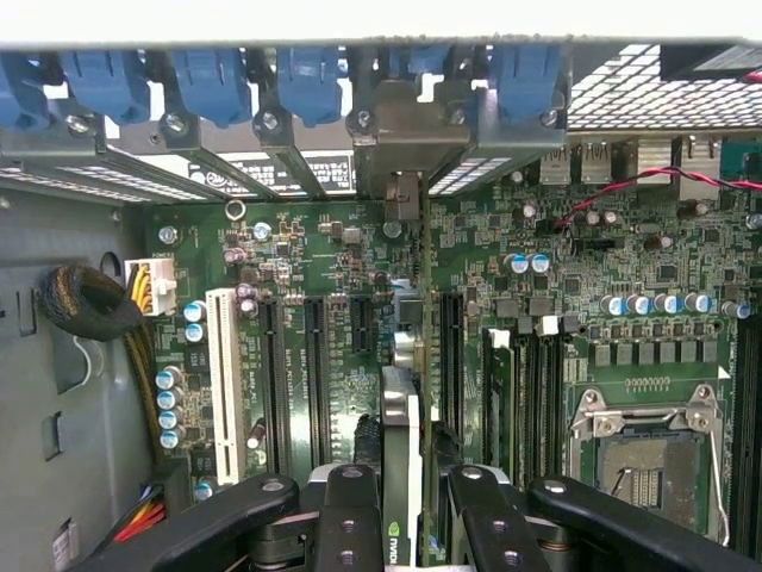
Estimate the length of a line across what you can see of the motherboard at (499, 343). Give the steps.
Real size: about 26.9 cm
Endpoints: (171, 316), (735, 363)
Size in the image = sqrt((735 - 171)^2 + (363 - 316)^2) = 566 px
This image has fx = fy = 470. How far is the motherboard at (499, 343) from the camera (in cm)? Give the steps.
Distance = focal length * real size / size in the image = 470 * 26.9 / 566 = 22.3 cm
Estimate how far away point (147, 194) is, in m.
0.17
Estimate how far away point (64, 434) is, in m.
0.16
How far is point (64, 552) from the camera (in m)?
0.16
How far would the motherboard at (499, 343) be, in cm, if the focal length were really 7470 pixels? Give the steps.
Distance = focal length * real size / size in the image = 7470 * 26.9 / 566 = 355.0 cm
